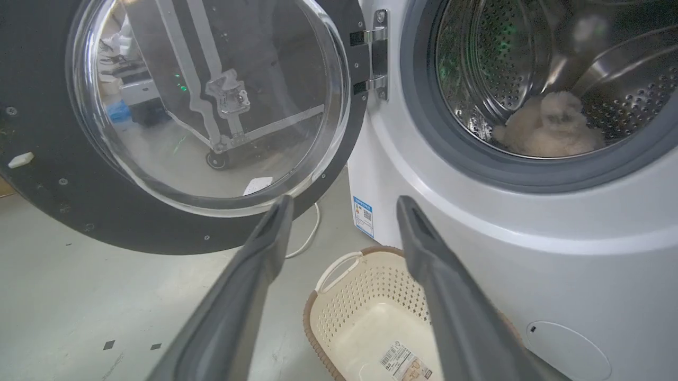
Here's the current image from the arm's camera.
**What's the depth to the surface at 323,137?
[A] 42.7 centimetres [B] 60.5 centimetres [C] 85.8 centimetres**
A

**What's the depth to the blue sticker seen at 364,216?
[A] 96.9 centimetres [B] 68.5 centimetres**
B

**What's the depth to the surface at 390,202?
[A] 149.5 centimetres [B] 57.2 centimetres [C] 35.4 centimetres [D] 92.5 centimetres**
B

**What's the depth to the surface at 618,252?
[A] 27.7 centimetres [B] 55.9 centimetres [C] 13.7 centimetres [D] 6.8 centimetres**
A

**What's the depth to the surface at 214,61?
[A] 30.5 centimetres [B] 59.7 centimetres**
A

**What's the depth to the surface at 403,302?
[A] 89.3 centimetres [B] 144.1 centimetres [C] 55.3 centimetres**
C

